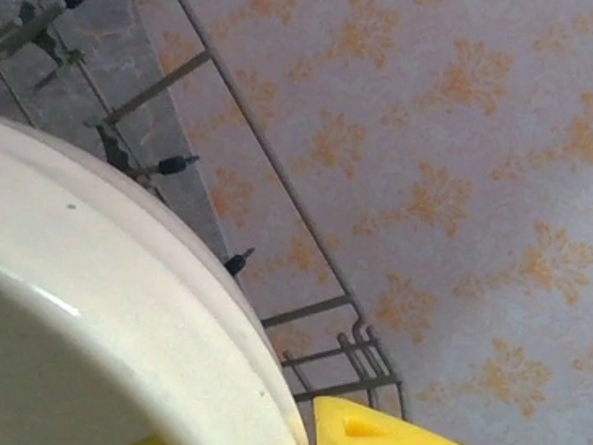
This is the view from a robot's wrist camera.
larger camera distance the spot at <577, 419> or the spot at <177, 291> = spot at <577, 419>
sensor-to-spot at <395, 108> distance (centimeters) = 48.8
camera range to the spot at <562, 25> (centimeters) = 41.3
the spot at <546, 168> depth (from camera) (centimeters) = 43.6
